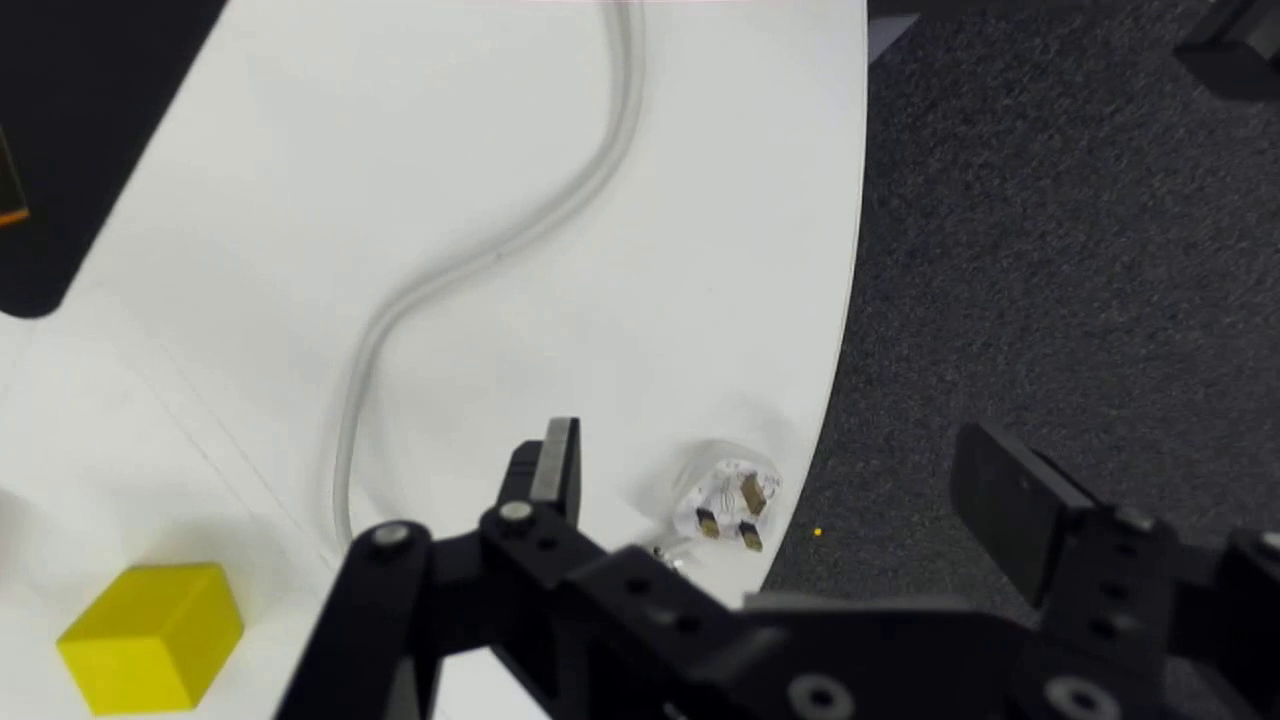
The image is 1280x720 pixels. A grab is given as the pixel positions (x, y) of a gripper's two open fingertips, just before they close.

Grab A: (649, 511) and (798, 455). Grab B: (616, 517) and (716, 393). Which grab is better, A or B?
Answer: A

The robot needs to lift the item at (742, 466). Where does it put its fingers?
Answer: [[650, 505], [801, 468]]

